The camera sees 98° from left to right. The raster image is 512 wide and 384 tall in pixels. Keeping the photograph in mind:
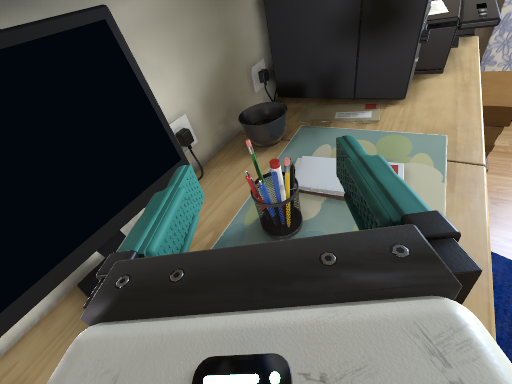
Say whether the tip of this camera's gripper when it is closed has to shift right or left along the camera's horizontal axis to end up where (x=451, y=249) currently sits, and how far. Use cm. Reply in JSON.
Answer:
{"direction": "right", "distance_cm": 5.1}

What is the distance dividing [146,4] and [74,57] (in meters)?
0.25

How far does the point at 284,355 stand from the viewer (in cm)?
4.4

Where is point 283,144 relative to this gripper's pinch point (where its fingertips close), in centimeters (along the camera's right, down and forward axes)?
(7.4, -12.1, 49.3)

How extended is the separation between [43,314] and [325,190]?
59.4 centimetres

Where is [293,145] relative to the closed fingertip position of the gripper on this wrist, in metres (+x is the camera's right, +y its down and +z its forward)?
(0.099, -0.115, 0.475)

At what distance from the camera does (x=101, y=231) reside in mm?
370

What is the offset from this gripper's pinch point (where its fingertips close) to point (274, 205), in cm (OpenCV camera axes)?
(2.3, 3.6, 19.8)

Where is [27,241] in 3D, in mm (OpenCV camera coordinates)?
(-301, 65, 295)

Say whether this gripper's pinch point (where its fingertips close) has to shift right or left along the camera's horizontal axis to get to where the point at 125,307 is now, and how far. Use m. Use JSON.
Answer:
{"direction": "left", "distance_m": 0.041}

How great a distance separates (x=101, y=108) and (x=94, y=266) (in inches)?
13.29

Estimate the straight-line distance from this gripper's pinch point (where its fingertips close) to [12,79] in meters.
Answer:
0.32

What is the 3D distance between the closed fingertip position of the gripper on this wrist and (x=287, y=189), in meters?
0.19

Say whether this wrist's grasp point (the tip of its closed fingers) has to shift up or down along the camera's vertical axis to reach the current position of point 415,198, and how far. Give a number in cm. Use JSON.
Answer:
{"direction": "down", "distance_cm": 1.8}

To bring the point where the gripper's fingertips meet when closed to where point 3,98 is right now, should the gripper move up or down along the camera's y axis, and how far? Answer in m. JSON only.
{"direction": "up", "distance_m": 0.089}

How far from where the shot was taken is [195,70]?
22.49 inches

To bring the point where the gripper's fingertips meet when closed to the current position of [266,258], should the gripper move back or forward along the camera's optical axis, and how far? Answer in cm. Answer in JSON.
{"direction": "back", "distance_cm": 8.9}

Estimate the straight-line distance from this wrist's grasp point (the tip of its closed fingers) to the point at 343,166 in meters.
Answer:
0.05

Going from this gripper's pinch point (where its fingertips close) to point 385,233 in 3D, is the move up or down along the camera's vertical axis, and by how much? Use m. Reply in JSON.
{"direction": "down", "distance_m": 0.027}

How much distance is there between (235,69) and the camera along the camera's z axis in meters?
0.69
